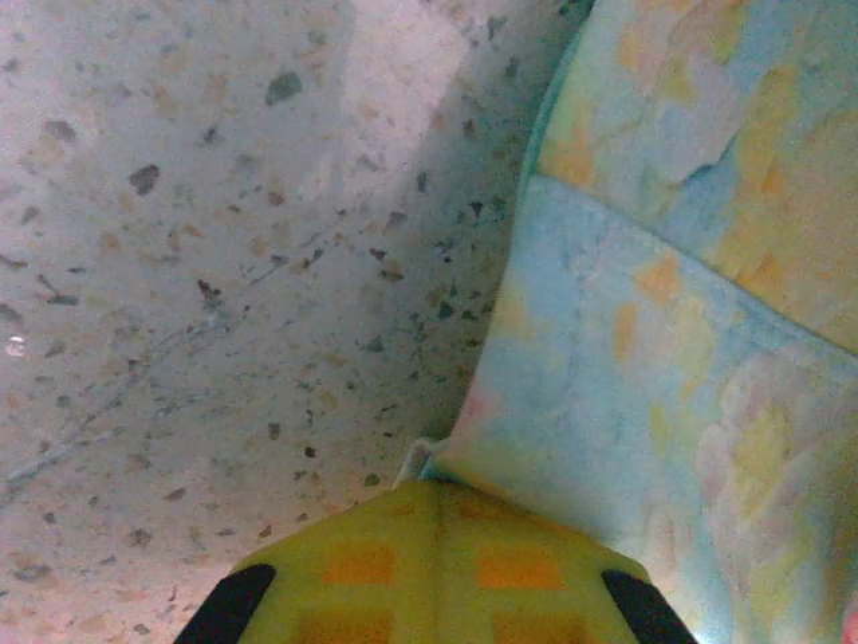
Q1. Check: the lemon-print cloth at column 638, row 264 lies to the left of the end effector? (yes/no)
A1. No.

Q2. How far does the arm still need to advance before the fingertips are even with the lemon-print cloth?
A2. 1.4 cm.

Q3. Estimate the vertical offset, in the gripper's own frame, from the end-effector axis to the lemon-print cloth.
A3. 4.2 cm up.

